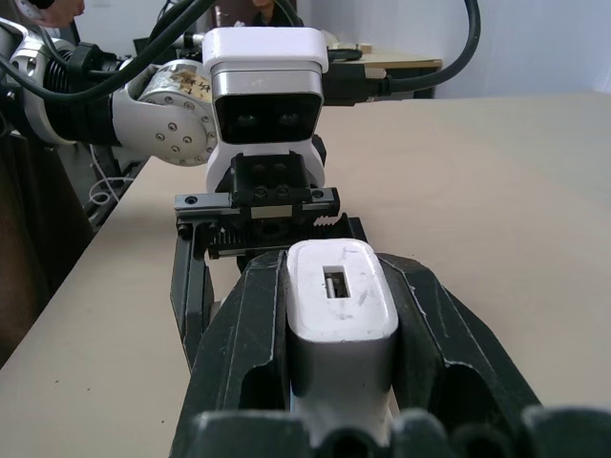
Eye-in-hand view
Prompt: What distance is the point at 371,342 from the camera at, in centimetres? Reply in plain English.
Response: From the lens, the point at 371,342 is about 6.8 cm away.

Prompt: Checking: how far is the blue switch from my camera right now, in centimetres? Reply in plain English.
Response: I can't see the blue switch here.

Prompt: In this image, which is closer: the point at 51,139 or the point at 322,385? Reply in plain English.
Response: Of the two, the point at 51,139 and the point at 322,385, the one nearest the camera is the point at 322,385.

Prompt: Where in the image do you see the charger, and how far from the camera (in centimetres)?
Response: 341,320, 7.1 cm

